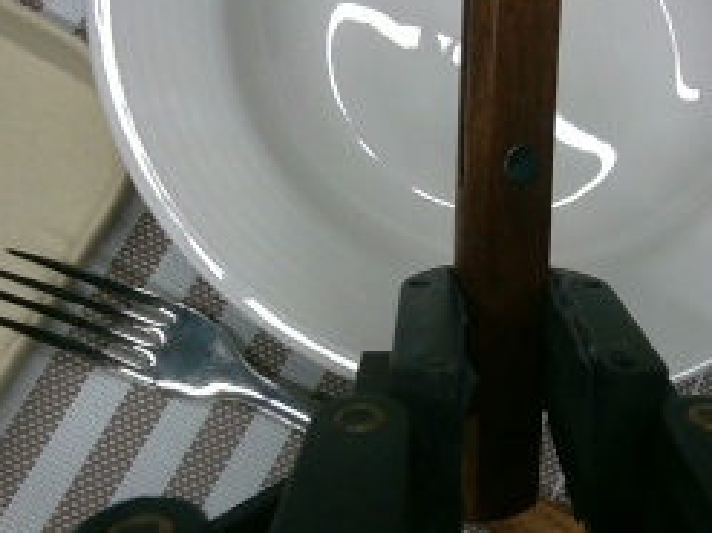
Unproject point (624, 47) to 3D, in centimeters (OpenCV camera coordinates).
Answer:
(8.1, -6.6, 18.1)

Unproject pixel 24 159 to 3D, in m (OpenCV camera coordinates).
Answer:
(-0.091, -0.030, 0.189)

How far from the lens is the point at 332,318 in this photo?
0.151 metres

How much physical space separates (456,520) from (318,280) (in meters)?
0.089

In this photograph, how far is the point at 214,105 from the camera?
162mm

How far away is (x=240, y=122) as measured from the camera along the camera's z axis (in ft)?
0.536

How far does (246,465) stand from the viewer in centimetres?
17.9

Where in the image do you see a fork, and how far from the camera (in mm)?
[125,332], 181 mm

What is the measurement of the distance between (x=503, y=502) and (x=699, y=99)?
0.140 m

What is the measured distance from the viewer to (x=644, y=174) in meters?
0.173

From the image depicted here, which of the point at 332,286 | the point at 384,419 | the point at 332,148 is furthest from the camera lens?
the point at 332,148

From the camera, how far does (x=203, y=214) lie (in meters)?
0.155

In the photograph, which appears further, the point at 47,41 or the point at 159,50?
the point at 47,41

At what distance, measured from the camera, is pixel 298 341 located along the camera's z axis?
14.8 cm

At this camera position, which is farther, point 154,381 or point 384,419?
point 154,381

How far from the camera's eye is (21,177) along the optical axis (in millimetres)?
188

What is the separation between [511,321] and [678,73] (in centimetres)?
13.2

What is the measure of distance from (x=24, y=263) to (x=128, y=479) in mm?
66
